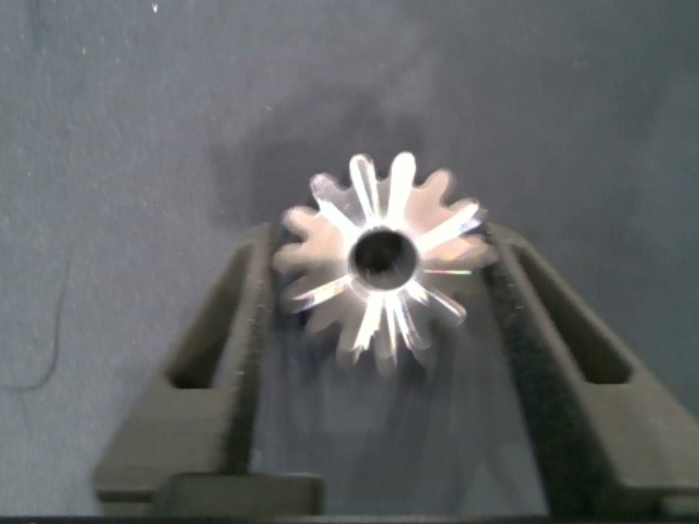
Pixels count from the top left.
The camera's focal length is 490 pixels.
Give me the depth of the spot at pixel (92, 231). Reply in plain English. The spot at pixel (92, 231) has a depth from the camera of 14.2 centimeters.
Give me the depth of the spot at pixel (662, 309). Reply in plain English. The spot at pixel (662, 309) has a depth from the camera of 15.7 centimeters.
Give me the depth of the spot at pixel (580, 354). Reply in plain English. The spot at pixel (580, 354) has a depth from the camera of 8.9 centimeters.
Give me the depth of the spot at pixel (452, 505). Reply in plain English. The spot at pixel (452, 505) has a depth from the camera of 16.8 centimeters.
